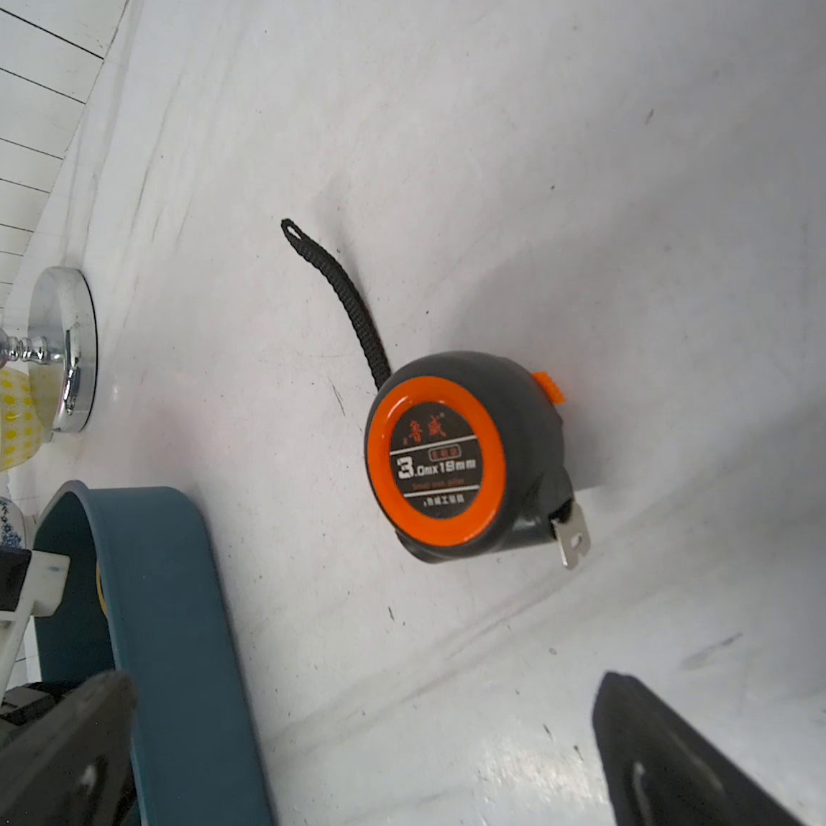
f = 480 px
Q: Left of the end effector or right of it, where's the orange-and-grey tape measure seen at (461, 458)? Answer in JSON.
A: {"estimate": "right"}
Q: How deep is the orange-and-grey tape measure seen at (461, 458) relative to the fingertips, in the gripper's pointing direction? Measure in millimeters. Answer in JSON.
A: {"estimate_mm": 49}
